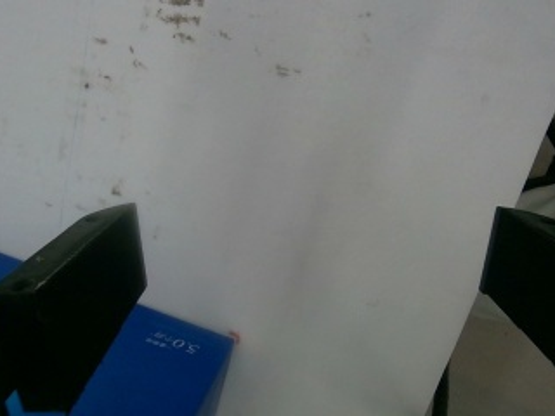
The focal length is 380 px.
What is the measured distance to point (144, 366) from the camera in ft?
0.73

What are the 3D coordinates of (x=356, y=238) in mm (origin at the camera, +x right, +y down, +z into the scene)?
(52, 20, 249)

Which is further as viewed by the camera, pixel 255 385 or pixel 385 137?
pixel 255 385

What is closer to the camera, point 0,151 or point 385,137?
point 385,137

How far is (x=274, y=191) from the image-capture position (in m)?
0.25

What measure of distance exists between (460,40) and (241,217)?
0.566ft

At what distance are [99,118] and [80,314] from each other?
22.3cm

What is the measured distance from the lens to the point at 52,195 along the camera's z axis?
277mm

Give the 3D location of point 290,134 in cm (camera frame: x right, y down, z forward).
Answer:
(0.8, -4.8, 24.4)

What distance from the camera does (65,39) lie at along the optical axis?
0.26m

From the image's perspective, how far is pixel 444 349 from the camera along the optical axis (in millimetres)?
254

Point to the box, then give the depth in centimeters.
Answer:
[158,356], 23.2 centimeters

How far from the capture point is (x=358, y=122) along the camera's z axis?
23.7 centimetres

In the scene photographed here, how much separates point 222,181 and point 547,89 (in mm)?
204

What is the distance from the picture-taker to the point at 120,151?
0.863ft

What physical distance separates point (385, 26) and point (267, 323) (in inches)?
8.21

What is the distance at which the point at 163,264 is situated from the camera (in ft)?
0.90
